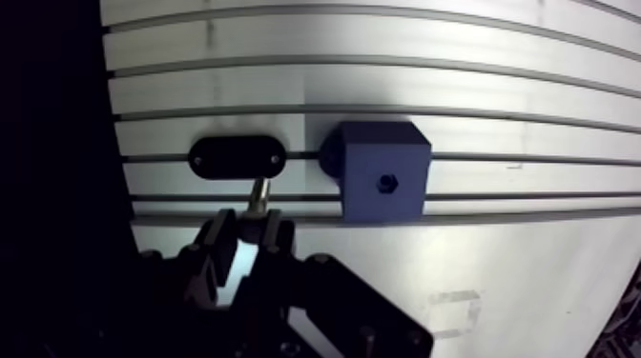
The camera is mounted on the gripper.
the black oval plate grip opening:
42 millimetres.
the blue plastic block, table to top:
68 millimetres.
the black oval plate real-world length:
103 millimetres.
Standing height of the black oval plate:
18 millimetres.
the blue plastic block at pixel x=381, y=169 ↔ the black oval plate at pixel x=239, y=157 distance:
144 millimetres.
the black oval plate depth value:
364 millimetres.
